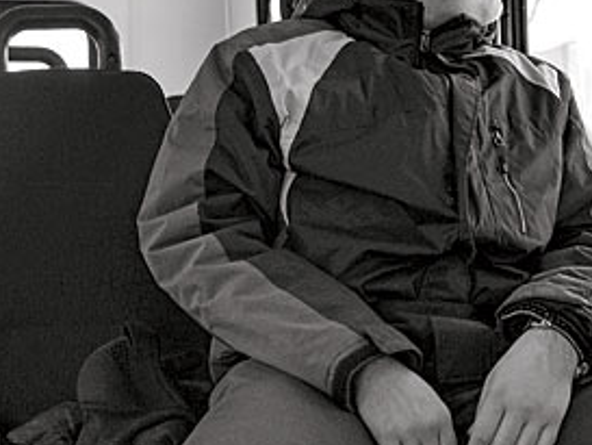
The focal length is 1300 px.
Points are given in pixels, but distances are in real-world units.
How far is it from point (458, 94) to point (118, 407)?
29.3 inches

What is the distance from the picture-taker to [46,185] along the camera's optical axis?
235 centimetres

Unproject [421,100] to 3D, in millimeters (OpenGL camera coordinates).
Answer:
(191, 185, -2001)

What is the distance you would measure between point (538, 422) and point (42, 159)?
1.05 meters

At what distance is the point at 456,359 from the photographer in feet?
6.15

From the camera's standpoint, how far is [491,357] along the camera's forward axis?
1893 mm

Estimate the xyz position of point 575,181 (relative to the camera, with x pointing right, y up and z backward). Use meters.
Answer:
(0.45, 0.07, -2.13)

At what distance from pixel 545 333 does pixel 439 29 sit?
1.78 feet

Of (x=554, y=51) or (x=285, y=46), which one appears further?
(x=554, y=51)

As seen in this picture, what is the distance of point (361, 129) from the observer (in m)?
1.98

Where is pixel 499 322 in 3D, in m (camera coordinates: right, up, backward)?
(0.29, -0.14, -1.91)

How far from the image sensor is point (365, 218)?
1959 mm

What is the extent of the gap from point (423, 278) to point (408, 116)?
0.81 ft

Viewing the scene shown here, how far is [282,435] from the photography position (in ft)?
5.51

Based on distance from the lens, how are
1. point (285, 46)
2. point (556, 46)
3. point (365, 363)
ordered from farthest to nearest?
point (556, 46), point (285, 46), point (365, 363)

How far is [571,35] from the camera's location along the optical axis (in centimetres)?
292

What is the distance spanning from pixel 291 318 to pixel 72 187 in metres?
0.70

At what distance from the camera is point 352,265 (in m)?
1.95

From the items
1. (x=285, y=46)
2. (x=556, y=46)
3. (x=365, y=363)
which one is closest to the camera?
(x=365, y=363)

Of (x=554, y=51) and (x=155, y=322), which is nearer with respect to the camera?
(x=155, y=322)

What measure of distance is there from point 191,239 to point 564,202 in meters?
0.61

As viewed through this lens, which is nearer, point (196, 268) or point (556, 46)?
point (196, 268)

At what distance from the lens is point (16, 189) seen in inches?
91.3
